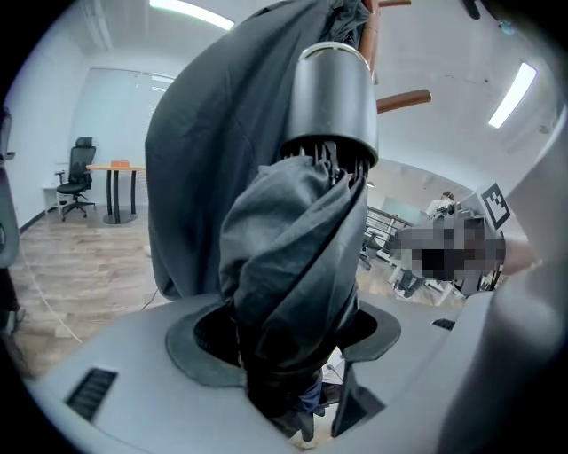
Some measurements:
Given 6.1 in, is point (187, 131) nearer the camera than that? yes
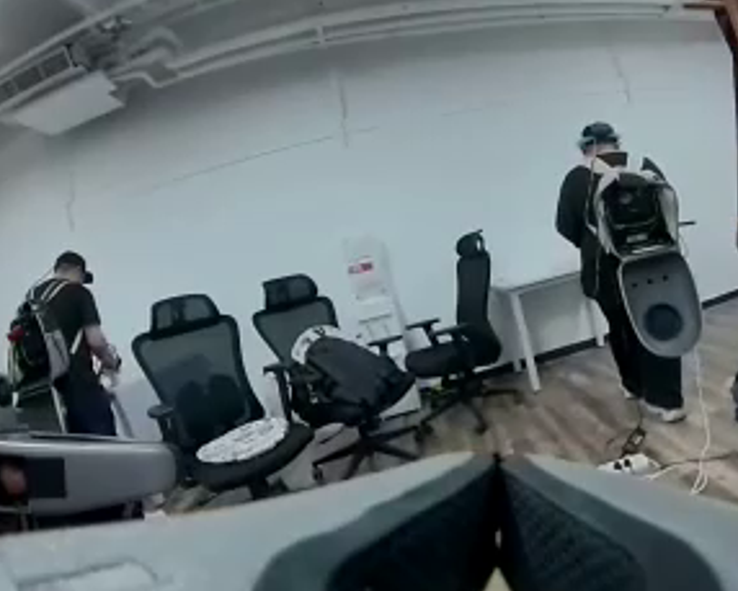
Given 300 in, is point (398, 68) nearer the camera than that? yes
